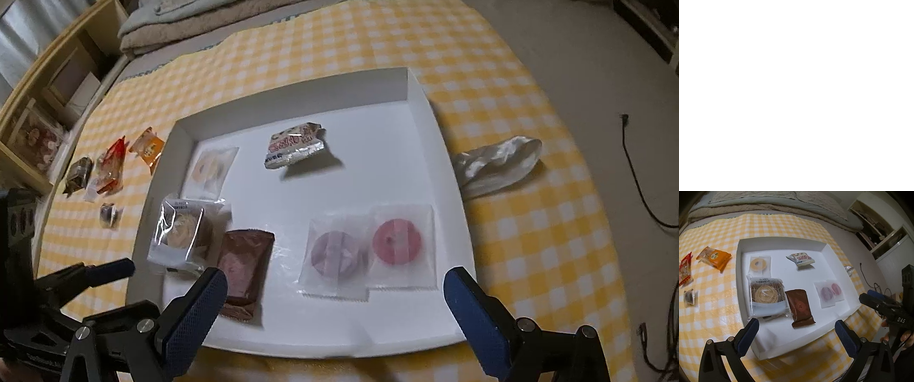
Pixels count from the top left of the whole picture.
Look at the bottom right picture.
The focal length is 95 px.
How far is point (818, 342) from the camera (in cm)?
19.1
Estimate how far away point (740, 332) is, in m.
0.07
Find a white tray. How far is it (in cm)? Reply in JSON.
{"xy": [853, 308], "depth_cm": 27.0}
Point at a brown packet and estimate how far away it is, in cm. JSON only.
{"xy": [800, 307], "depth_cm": 19.6}
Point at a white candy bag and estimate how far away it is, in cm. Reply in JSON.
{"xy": [801, 259], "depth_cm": 23.9}
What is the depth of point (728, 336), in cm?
13.0
